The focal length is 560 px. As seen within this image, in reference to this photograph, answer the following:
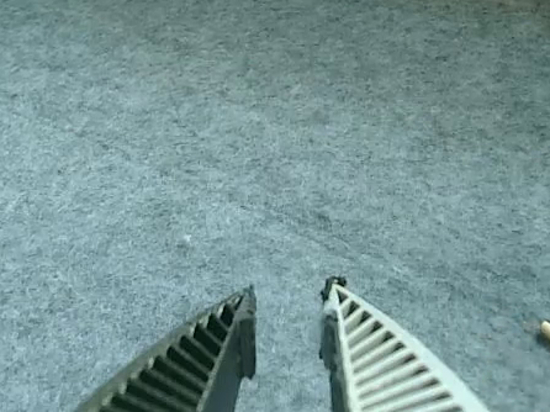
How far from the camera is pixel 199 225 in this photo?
248 mm

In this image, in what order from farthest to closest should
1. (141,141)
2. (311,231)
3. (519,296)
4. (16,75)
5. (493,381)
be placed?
(16,75), (141,141), (311,231), (519,296), (493,381)

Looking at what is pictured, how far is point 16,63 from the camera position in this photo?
1.112 feet

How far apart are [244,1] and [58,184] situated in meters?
0.180

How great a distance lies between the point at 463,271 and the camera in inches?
8.77

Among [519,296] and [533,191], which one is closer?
[519,296]

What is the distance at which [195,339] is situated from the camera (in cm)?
11.5

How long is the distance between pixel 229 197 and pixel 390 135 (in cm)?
8.6

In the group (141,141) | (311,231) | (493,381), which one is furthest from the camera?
(141,141)

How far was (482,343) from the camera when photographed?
0.203 m

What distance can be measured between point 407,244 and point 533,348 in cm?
6.1

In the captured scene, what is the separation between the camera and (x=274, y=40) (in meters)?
0.338

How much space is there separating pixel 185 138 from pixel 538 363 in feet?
0.617

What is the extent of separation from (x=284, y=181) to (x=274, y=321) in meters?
0.073

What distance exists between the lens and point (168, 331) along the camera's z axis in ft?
0.705

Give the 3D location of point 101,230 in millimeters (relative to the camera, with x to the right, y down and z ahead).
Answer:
(-78, 11, 250)

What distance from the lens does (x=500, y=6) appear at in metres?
0.345

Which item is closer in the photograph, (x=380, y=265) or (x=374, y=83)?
(x=380, y=265)

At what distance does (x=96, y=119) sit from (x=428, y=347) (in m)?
0.205

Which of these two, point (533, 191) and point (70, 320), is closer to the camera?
point (70, 320)

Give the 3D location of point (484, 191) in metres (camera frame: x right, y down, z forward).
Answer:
(0.093, -0.006, 0.249)

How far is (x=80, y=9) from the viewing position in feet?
1.230

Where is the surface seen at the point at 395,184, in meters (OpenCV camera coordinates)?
(0.055, -0.010, 0.255)
